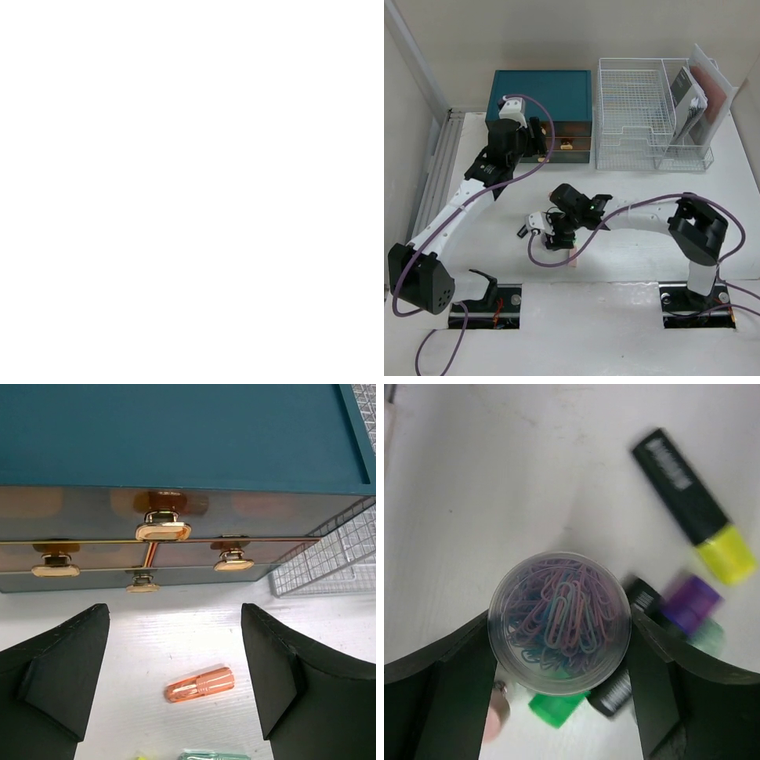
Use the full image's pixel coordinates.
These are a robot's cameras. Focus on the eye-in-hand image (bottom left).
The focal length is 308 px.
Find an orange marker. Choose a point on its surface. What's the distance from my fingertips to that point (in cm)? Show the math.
Where the fingertips would meet: at (172, 609), depth ≈ 14.9 cm
Orange marker: at (199, 685), depth ≈ 36.7 cm
Forward = object depth − fingertip depth = 36.7 − 14.9 = 21.8 cm
Right of the fingertips ≈ 2.3 cm
Down from the fingertips ≈ 11.5 cm
Total distance = √(forward² + right² + down²) = √(21.8² + 2.3² + 11.5²) = 24.8 cm
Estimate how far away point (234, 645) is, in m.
0.404
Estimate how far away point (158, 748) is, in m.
0.348
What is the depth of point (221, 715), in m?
0.373
